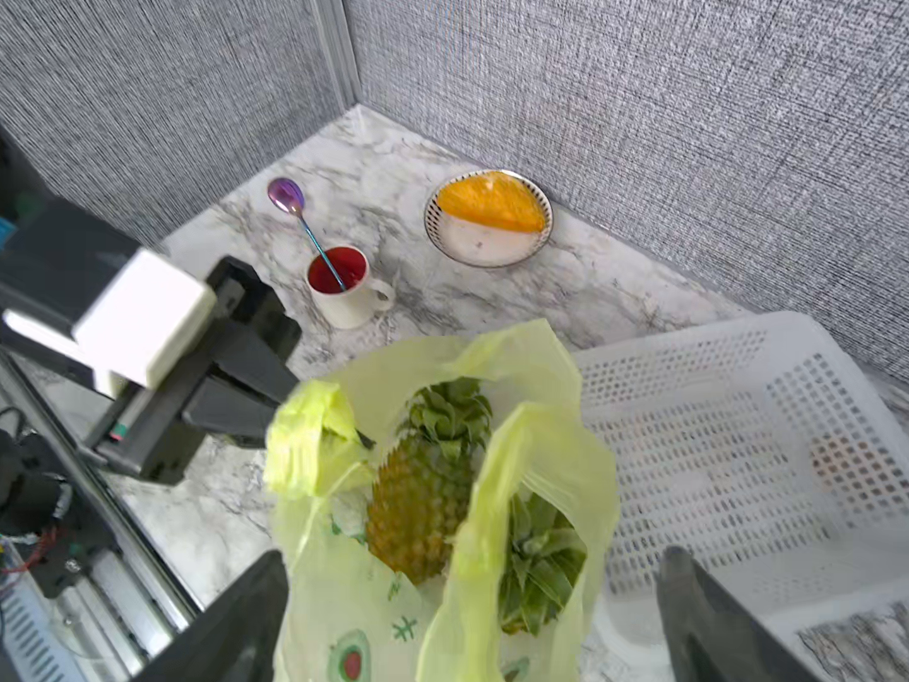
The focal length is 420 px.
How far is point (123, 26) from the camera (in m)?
0.590
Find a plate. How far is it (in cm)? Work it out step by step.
Pixel: (474, 244)
Opposite edges: (424, 218), (552, 218)
Span in the image = 552 - 424 = 128 px
Real span ≈ 20.9 cm
Distance from the camera = focal length · real span / span in the image = 420 · 20.9 / 128 = 68.6 cm
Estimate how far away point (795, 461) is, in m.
0.512
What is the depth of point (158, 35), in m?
0.625
